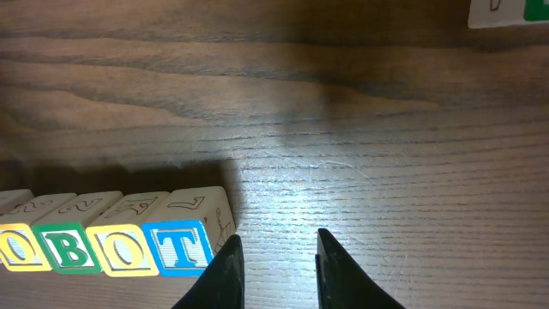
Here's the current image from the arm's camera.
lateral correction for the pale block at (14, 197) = Left
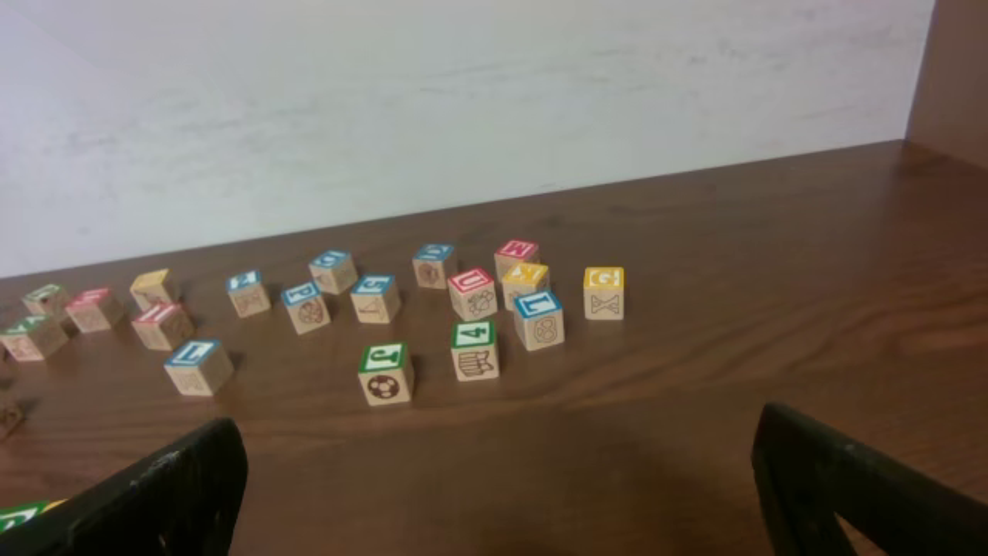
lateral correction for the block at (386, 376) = Left
